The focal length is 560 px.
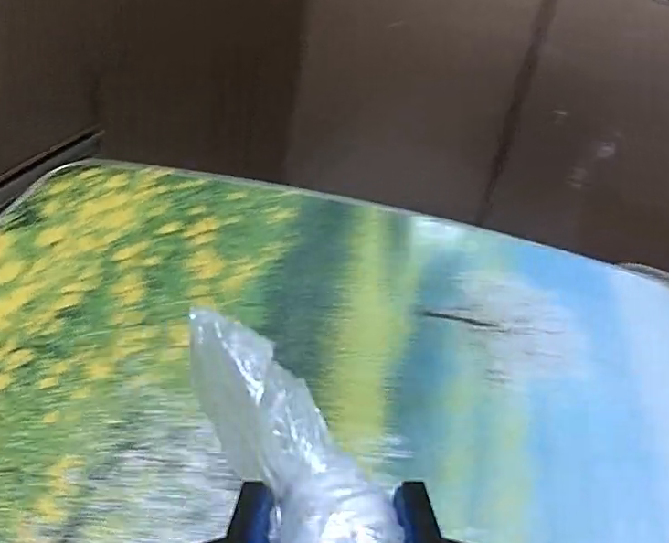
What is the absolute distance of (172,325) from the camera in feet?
1.057

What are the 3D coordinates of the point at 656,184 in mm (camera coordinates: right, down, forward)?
(631, -192, 972)

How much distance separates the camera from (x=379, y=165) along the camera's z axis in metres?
1.180

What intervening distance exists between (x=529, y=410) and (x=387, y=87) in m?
0.902

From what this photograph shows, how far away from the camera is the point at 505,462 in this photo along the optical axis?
0.273 m

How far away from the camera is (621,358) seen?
14.17 inches

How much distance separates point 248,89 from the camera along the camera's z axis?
0.961m

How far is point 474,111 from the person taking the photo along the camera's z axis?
41.23 inches

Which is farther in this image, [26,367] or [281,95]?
[281,95]

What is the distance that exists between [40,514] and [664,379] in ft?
1.301

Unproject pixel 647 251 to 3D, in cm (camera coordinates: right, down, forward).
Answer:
(65.2, -6.0, 104.7)

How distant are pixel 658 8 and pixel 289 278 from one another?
893 mm

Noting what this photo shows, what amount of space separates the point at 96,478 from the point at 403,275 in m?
0.248

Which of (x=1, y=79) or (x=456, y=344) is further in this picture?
(x=1, y=79)

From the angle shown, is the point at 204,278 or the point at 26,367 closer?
the point at 26,367

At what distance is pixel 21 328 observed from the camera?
302 millimetres

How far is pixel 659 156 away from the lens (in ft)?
3.099

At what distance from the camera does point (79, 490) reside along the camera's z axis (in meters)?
0.224

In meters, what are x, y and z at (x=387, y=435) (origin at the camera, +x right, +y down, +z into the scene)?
(0.028, 0.084, 0.278)

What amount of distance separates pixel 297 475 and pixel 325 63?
1.101 m

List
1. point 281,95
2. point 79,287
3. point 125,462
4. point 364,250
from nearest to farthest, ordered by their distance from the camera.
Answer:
point 125,462, point 79,287, point 364,250, point 281,95

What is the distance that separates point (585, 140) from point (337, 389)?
2.964 ft

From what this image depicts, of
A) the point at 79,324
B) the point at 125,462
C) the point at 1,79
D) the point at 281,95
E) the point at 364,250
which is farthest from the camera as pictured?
the point at 281,95
